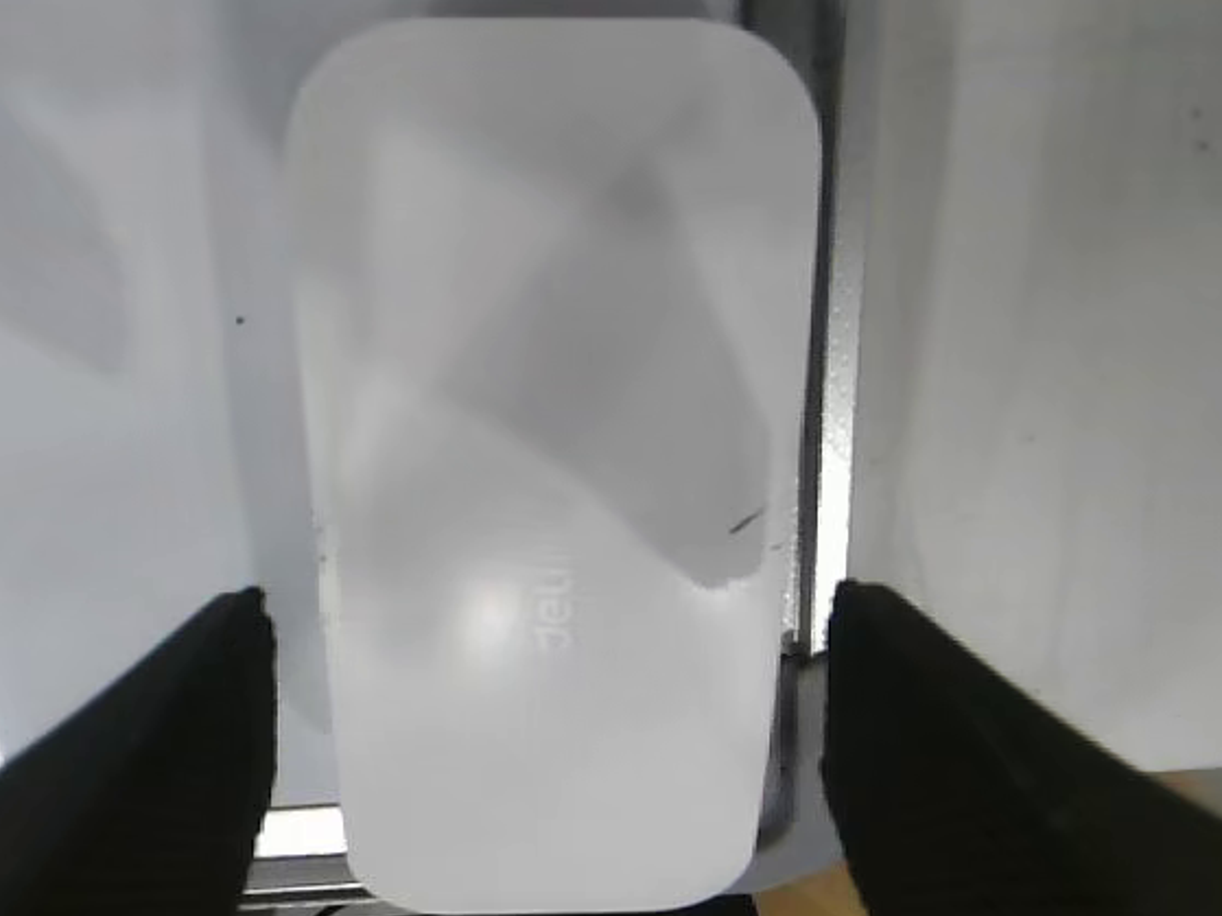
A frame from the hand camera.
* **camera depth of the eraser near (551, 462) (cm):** 14
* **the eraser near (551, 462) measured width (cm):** 7
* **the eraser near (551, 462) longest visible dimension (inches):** 5
